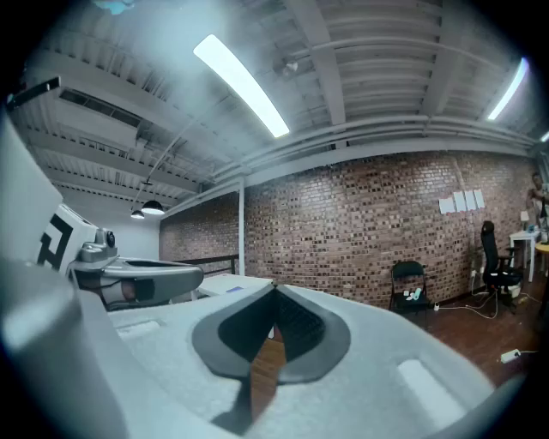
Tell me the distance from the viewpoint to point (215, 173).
Around 235.7 centimeters.
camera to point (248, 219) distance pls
Around 254.3 centimeters.
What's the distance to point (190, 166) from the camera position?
Around 258.3 centimeters.
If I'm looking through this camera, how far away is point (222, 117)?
Around 153.9 centimeters.
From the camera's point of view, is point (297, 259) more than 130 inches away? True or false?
False.
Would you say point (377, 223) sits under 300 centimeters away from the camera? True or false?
True.
